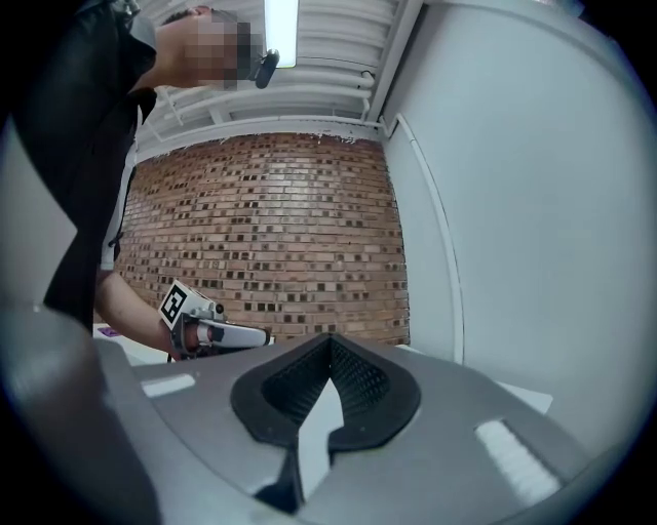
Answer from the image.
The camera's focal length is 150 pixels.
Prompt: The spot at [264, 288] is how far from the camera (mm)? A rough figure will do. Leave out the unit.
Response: 833

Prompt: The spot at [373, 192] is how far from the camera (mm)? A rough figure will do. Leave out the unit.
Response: 1077

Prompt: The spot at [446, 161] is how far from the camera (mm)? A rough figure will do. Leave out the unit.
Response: 575

